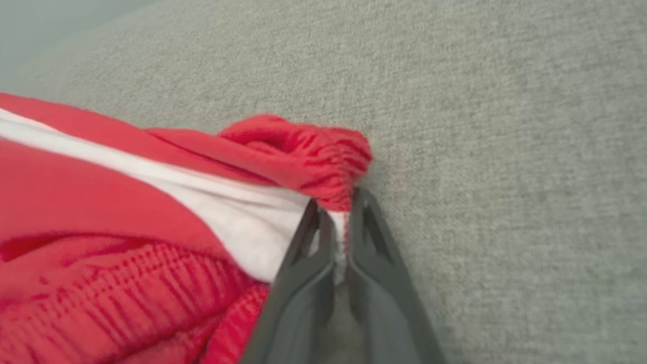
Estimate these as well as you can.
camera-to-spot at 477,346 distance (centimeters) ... 8
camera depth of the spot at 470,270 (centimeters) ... 9
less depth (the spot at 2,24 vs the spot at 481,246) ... spot at 481,246
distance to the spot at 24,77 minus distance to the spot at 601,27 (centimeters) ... 17
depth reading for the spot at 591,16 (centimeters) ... 11
